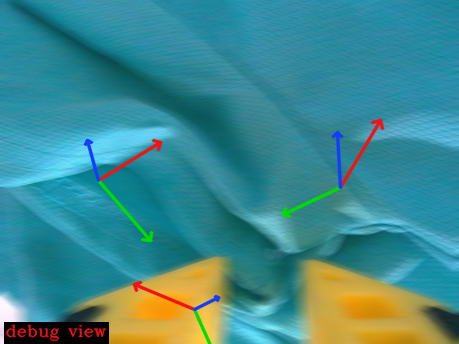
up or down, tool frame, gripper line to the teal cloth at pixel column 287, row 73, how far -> Up 5.4 cm
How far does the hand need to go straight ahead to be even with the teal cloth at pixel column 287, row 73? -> Roughly 1.7 cm
